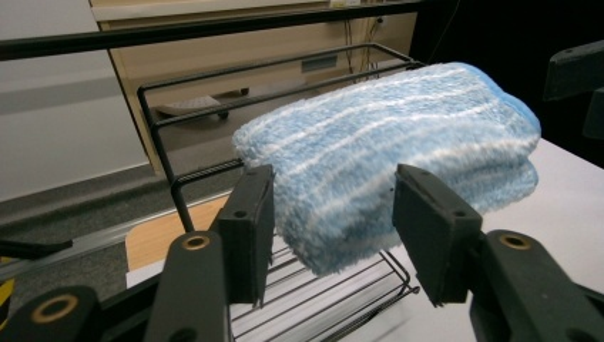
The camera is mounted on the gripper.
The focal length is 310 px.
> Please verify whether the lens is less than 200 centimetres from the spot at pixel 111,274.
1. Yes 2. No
1. Yes
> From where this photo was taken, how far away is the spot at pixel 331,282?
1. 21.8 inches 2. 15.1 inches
2. 15.1 inches
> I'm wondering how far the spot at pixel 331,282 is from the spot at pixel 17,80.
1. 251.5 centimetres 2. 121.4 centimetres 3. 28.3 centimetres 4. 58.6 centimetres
2. 121.4 centimetres
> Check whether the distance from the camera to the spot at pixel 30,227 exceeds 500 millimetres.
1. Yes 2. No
1. Yes
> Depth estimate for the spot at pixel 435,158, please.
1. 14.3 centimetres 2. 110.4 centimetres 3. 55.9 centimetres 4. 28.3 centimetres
1. 14.3 centimetres
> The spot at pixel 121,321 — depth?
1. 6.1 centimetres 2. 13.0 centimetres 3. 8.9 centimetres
1. 6.1 centimetres
